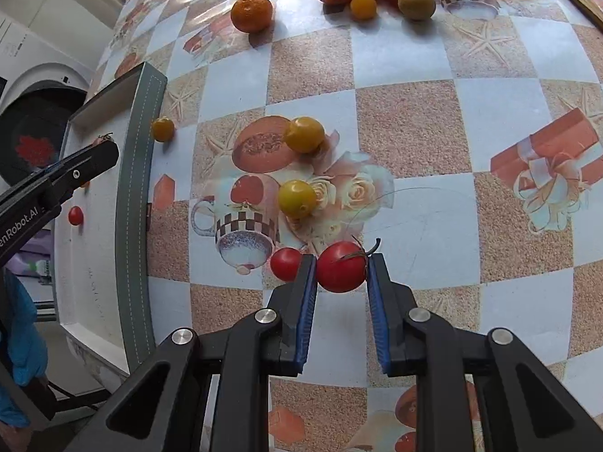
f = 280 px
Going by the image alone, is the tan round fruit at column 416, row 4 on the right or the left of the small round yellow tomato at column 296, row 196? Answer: right
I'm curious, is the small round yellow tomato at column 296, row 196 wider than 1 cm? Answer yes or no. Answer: yes
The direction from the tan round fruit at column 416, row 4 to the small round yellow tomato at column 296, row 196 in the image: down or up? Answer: down
